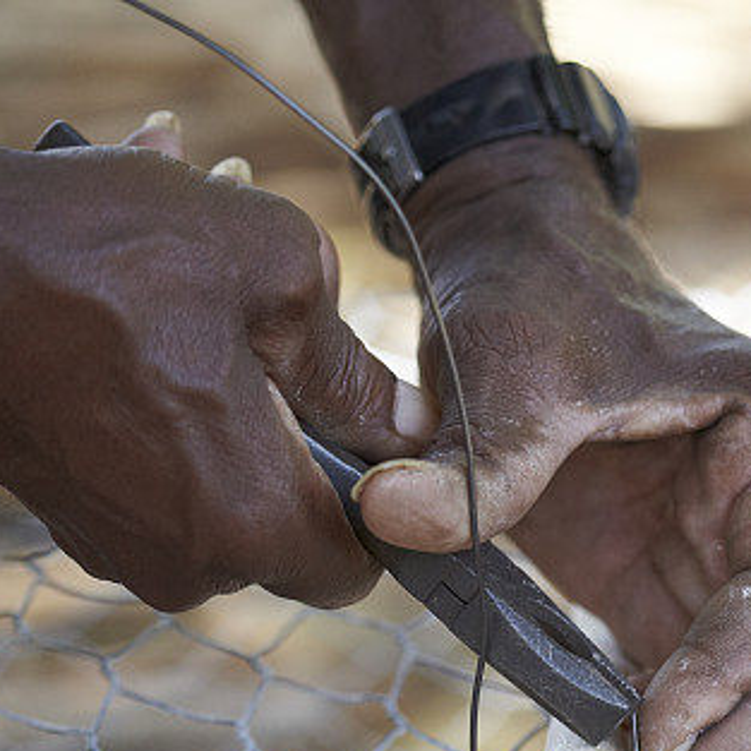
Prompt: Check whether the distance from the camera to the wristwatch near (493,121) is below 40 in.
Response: Yes

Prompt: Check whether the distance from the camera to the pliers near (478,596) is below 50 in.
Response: Yes

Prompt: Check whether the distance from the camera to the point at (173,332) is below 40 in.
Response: Yes

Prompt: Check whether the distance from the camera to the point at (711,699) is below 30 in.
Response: Yes

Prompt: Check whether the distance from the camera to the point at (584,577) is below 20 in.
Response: No

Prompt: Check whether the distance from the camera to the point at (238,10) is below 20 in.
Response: No

